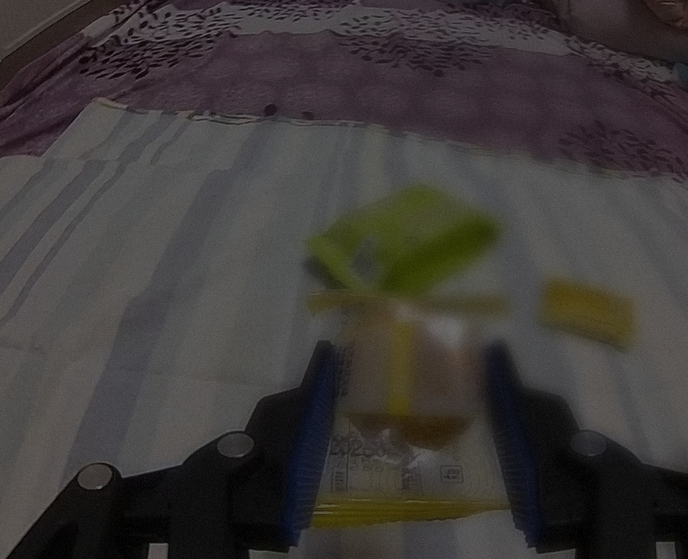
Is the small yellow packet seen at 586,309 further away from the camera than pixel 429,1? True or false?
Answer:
false
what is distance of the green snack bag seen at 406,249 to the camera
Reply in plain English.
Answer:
The scene depth at the green snack bag seen at 406,249 is 32.9 centimetres.
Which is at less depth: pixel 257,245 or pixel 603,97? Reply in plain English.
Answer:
Of the two, pixel 257,245 and pixel 603,97, the one nearest the camera is pixel 257,245.
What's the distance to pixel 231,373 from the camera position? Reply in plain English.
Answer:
From the lens, pixel 231,373 is about 29.3 centimetres away.
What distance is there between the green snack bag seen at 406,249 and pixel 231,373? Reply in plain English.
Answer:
The distance of the green snack bag seen at 406,249 from pixel 231,373 is about 14.4 centimetres.
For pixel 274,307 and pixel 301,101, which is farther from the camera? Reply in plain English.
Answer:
Between pixel 274,307 and pixel 301,101, the object deeper in the scene is pixel 301,101.
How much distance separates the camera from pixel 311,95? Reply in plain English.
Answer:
The z-distance from the camera to pixel 311,95 is 72.6 centimetres.
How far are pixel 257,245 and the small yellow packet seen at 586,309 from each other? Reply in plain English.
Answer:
The actual distance between pixel 257,245 and the small yellow packet seen at 586,309 is close to 25.9 centimetres.
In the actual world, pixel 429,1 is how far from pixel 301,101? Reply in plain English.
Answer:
The actual distance between pixel 429,1 and pixel 301,101 is close to 71.7 centimetres.
